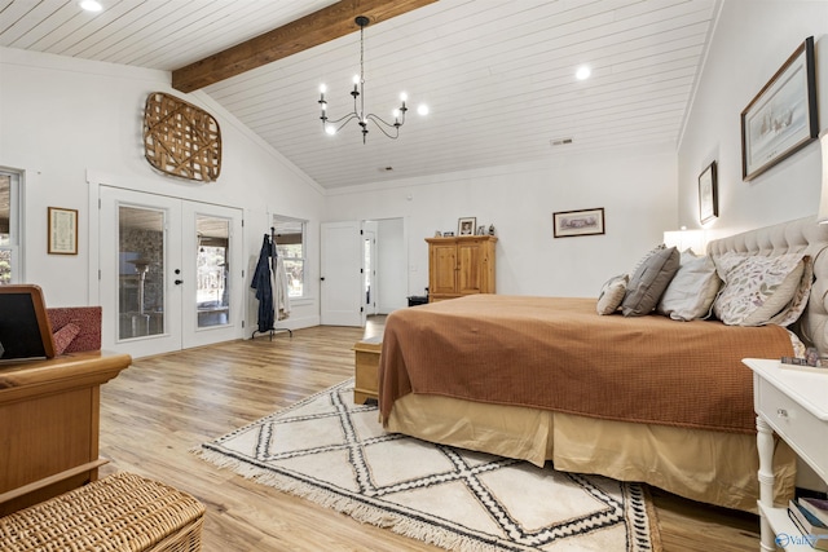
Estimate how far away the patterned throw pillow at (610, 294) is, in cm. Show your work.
Endpoints: (623, 273), (605, 315)
Real size ≈ 24.2 cm
Size in the image = √((623 - 605)² + (315 - 273)²) = 46 px
Focal length ≈ 380 px
Depth = focal length × real size / size in the image = 380 × 24.2 / 46 = 199.9 cm
